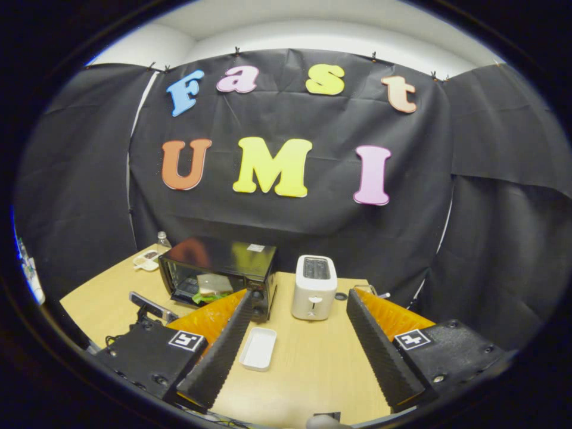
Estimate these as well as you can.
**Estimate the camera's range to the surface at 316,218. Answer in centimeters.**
About 82.1 centimeters from the camera.

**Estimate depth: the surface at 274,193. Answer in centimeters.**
It's roughly 84.7 centimeters from the lens.

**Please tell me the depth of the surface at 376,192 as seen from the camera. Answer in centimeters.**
75.8 centimeters.

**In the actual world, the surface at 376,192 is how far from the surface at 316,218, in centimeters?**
My estimate is 30.0 centimeters.

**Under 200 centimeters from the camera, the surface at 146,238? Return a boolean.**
true

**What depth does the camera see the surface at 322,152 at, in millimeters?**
About 791 millimeters.

